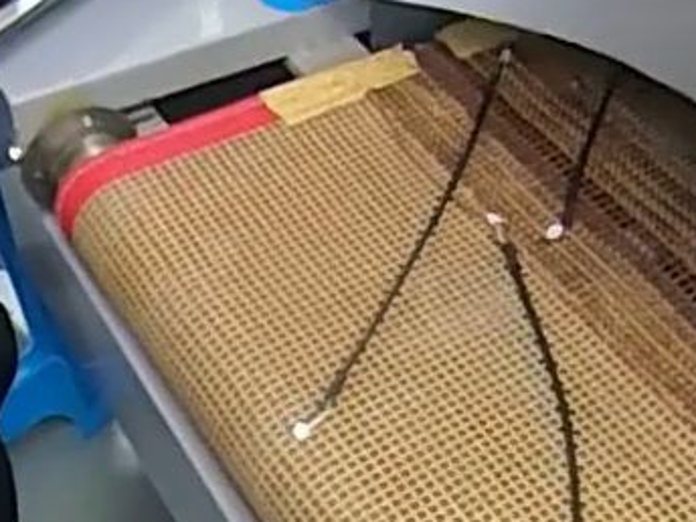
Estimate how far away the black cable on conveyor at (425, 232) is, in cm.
55.0
